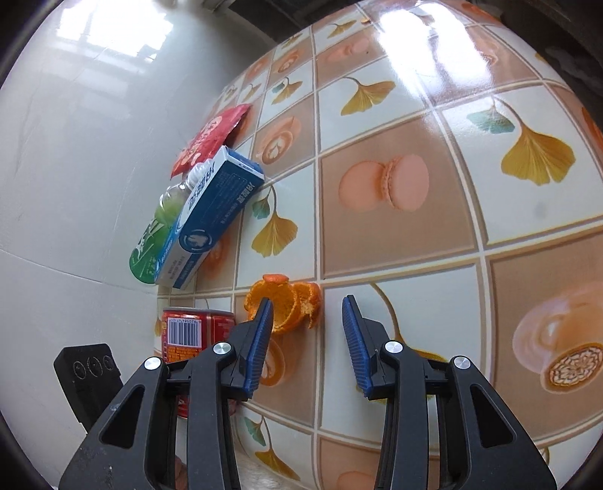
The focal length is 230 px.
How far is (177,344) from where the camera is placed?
0.453 feet

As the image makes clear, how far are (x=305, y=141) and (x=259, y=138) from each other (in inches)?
3.46

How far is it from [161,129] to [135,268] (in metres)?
0.358

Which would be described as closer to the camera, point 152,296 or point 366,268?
point 366,268

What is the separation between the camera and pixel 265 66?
0.334m

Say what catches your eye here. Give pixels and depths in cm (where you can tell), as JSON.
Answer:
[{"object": "white wall", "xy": [94, 151]}, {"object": "orange peel", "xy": [286, 305], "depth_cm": 13.3}, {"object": "tiled table", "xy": [377, 234], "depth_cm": 12.5}, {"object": "red wrapper", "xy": [211, 136], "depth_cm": 30.1}]

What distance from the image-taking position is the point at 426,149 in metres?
0.115

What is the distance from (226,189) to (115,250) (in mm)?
329

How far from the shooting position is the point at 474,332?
7.8cm

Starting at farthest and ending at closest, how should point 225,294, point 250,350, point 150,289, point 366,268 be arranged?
1. point 150,289
2. point 225,294
3. point 366,268
4. point 250,350

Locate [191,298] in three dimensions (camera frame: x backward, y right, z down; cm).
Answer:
(-26.5, -14.9, 6.4)

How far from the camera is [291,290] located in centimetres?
13.4

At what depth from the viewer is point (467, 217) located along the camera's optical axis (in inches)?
3.65

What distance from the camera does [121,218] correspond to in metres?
0.349

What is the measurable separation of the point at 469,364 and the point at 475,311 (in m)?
0.030

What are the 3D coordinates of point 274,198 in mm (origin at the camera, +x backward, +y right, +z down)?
(-196, -29, -44)

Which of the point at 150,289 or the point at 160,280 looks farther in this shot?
the point at 150,289

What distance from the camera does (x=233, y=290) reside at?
0.666ft
